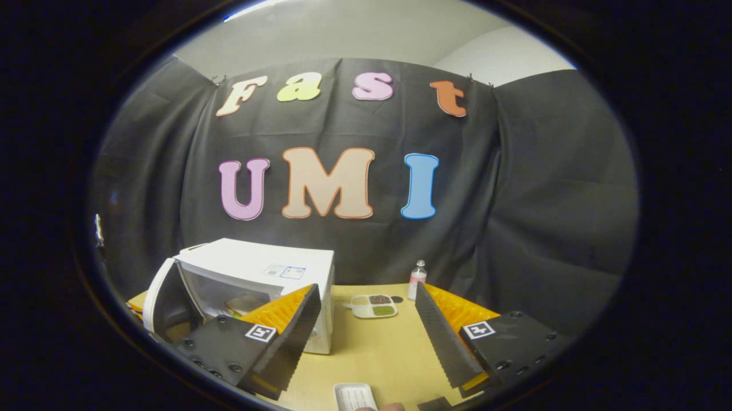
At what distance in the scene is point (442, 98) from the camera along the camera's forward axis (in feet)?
2.357

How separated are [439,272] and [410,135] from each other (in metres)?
0.741

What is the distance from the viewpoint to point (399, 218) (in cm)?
75.8

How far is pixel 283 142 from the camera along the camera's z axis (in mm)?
682

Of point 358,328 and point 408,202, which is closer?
point 358,328

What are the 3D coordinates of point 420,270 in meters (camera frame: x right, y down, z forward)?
(0.200, 0.263, 0.639)

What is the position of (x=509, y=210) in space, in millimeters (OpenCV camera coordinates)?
(679, 9, 682)

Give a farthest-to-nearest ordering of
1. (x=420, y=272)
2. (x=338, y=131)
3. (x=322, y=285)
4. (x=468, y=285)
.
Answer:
1. (x=468, y=285)
2. (x=338, y=131)
3. (x=420, y=272)
4. (x=322, y=285)

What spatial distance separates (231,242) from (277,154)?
44.8cm

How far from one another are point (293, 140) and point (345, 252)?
0.585m

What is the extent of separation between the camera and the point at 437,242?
773mm

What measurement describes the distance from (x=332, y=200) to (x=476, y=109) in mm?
946

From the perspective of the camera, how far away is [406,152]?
0.736 metres

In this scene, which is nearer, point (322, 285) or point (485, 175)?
point (322, 285)

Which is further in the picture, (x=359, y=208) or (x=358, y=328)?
(x=359, y=208)

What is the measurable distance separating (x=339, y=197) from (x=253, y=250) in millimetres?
400

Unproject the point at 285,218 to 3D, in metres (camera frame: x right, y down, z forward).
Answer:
(-0.342, 0.046, 0.706)

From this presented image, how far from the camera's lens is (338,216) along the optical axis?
2.384ft

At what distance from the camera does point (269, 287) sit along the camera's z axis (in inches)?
11.62

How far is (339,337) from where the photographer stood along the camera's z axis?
1.338 feet

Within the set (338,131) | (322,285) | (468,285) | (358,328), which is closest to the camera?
(322,285)

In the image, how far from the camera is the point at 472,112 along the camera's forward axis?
2.423 feet

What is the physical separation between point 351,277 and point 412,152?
0.673 meters
